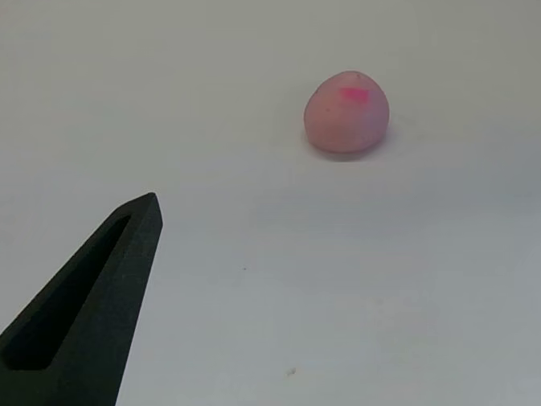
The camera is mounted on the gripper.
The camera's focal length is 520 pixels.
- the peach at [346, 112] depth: 14.2 inches
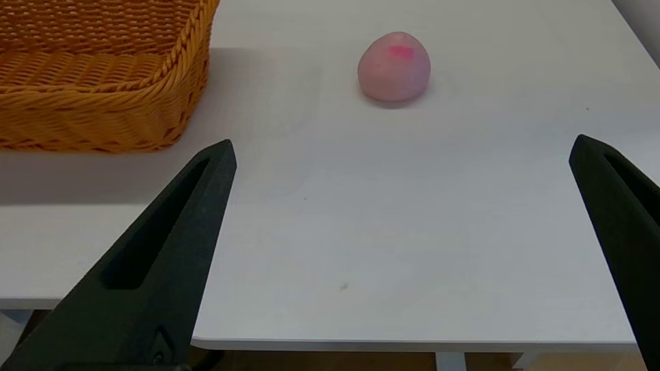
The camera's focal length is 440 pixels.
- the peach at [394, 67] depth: 13.9 inches
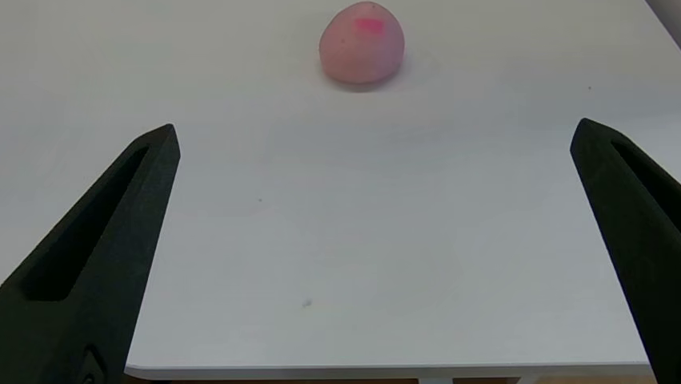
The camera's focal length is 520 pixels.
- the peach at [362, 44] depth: 13.9 inches
